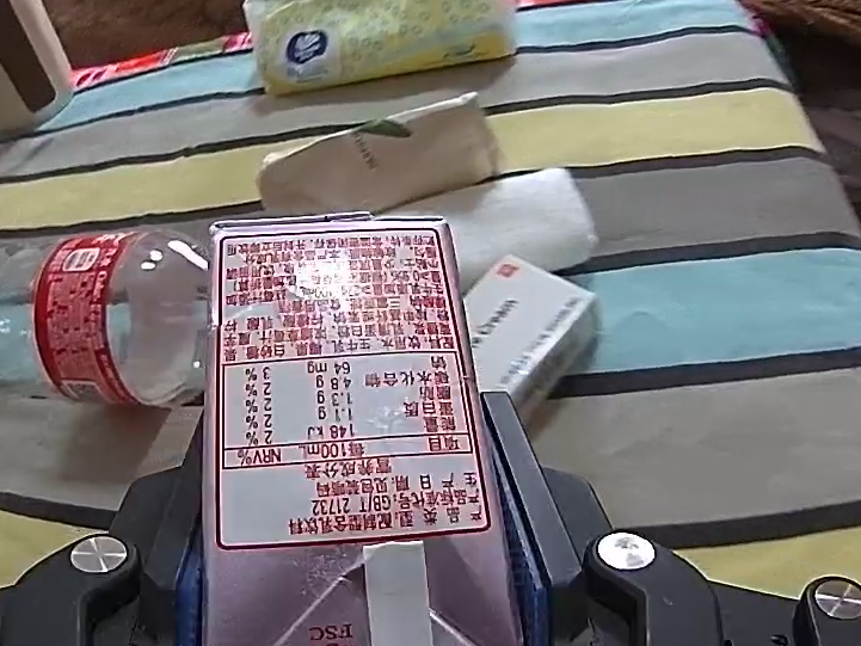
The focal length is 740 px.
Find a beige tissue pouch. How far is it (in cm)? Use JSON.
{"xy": [380, 159], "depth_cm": 25.5}
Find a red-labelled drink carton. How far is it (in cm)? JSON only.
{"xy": [350, 434], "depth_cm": 8.9}
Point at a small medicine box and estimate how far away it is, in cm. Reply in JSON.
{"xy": [529, 332], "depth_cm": 20.5}
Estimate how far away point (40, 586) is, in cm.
6.9
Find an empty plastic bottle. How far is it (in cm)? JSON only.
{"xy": [69, 326], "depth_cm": 22.0}
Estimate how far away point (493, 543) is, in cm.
8.1
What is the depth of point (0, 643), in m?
0.061
